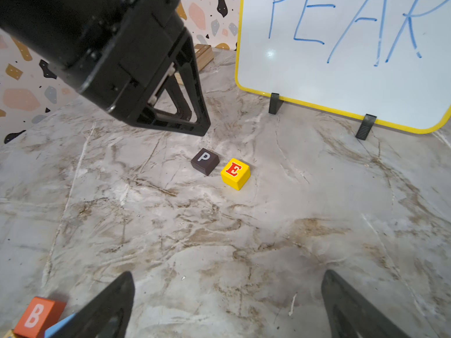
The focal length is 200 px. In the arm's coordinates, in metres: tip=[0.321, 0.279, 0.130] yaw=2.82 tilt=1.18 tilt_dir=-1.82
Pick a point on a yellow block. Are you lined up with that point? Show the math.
Yellow block: pixel (235, 173)
Going straight down, the gripper lands at: (249, 314)
Offset right in the picture ≈ -0.008 m
Offset up in the picture ≈ 0.138 m
Picture right, in the arm's axes = (cos(yaw), sin(yaw)) = (cos(2.82), sin(2.82)) = (-0.949, 0.316)
Picture up, in the arm's axes = (-sin(yaw), cos(yaw)) = (-0.316, -0.949)
Move = offset right * picture right + offset up * picture up = -0.008 * (-0.949, 0.316) + 0.138 * (-0.316, -0.949) = (-0.036, -0.133) m
New position = tip + move = (0.321, 0.279) + (-0.036, -0.133) = (0.285, 0.146) m
Length of the move = sqrt((-0.036)^2 + (-0.133)^2) = 0.138 m
Lined up (within 0.02 m)? 0.138 >= 0.02, so no
